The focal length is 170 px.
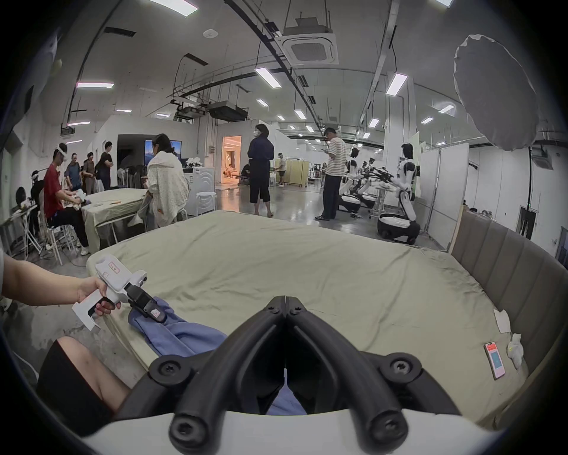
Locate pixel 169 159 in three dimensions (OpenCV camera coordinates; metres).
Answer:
(-1.045, -0.616, 1.225)

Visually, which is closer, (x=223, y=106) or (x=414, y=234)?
(x=414, y=234)

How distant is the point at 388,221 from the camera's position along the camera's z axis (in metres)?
2.32

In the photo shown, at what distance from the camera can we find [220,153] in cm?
724.3

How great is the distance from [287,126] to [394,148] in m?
5.18

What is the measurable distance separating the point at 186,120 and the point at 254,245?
28.315ft

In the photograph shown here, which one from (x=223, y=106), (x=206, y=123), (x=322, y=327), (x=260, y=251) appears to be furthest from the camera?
(x=206, y=123)

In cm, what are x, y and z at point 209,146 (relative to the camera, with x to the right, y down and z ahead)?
(-355.5, -387.5, 695.1)

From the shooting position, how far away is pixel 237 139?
7.09 meters

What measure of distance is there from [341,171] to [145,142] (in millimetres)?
5305

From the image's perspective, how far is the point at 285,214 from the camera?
3299 mm

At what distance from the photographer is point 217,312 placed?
1.320 feet

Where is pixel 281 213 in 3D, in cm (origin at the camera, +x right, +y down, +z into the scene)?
(-4.0, -27.9, 333.1)

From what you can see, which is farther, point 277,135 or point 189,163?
point 277,135

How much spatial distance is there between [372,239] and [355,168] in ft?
10.36

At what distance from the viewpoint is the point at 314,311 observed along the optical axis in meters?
0.44

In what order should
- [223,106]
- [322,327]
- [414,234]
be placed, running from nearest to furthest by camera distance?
[322,327] < [414,234] < [223,106]

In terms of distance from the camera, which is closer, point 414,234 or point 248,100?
point 414,234

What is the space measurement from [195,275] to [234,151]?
803.9 cm

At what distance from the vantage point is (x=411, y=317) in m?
0.39

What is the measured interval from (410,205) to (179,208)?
3.11 metres

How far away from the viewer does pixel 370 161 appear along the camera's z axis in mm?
4481

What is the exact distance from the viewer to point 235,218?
4.065 ft
